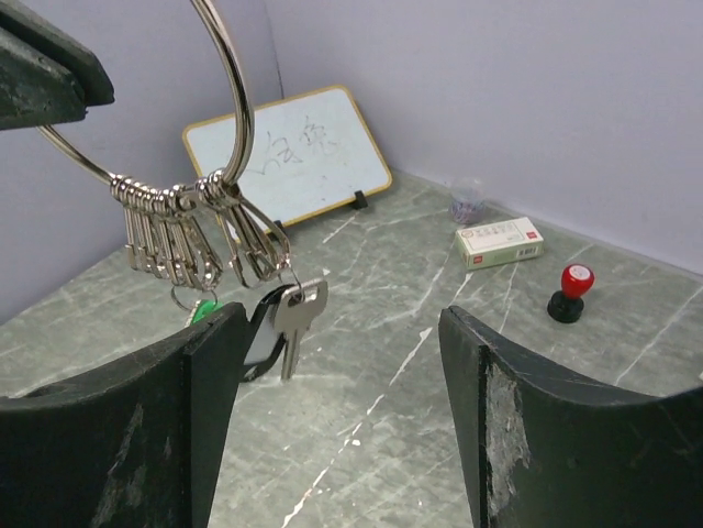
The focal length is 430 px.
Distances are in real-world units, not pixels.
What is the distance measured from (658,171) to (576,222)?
0.463ft

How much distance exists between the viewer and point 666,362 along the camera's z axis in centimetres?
50.6

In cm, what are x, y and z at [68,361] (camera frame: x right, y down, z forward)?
(-37.9, 13.1, 55.7)

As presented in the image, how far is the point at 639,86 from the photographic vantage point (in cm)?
52.4

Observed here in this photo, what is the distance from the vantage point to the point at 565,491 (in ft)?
0.21

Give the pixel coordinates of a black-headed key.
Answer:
[255,336]

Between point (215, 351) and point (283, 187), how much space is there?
61.2 centimetres

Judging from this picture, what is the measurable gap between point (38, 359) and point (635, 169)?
2.757ft

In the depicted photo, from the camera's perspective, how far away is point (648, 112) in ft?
1.75

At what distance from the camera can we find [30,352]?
1.874 ft

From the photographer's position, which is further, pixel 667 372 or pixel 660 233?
pixel 660 233

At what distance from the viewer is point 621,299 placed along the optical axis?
574 millimetres

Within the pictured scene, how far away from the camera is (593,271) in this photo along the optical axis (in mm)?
615

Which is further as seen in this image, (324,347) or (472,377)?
(324,347)

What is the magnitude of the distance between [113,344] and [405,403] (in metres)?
0.39

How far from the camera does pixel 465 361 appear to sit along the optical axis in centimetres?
11.0

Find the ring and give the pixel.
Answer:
[236,88]

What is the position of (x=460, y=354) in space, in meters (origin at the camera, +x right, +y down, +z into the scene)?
(0.027, 0.025, 0.115)

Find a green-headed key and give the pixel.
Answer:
(201, 311)

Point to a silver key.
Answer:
[294,325]
